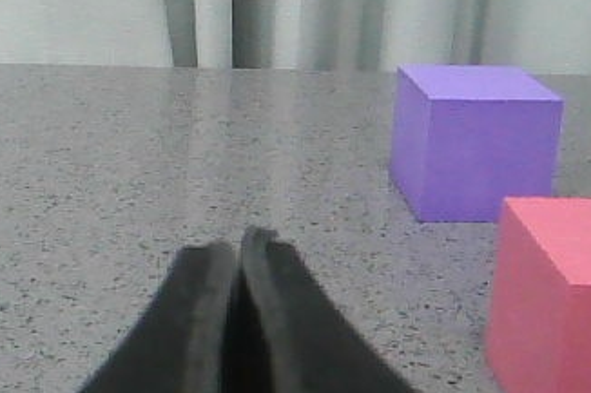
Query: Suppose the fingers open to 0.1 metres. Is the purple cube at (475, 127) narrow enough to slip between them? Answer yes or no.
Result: Yes
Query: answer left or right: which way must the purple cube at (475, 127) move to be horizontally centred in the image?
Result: Left
